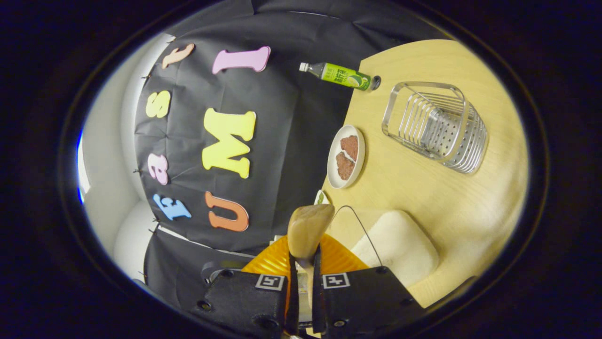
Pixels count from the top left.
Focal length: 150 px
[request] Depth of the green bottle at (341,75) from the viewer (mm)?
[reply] about 299 mm
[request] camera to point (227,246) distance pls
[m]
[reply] about 0.883 m
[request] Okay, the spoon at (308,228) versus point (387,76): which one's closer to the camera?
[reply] the spoon at (308,228)
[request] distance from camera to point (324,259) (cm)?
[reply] about 8.9 cm
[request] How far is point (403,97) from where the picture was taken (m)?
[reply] about 0.214 m
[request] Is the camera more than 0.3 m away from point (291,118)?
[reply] yes
